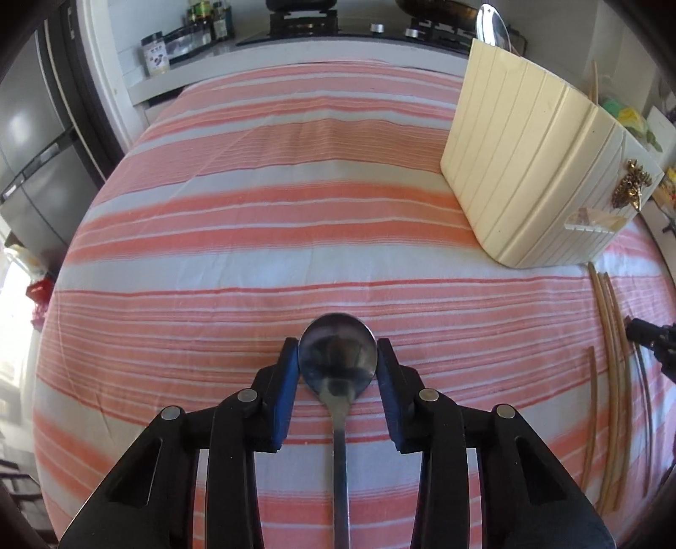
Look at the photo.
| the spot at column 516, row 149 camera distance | 10.6 cm |
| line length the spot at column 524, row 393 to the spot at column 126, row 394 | 22.7 cm |
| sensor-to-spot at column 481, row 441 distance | 6.3 cm |
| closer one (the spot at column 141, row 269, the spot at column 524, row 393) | The spot at column 524, row 393 |
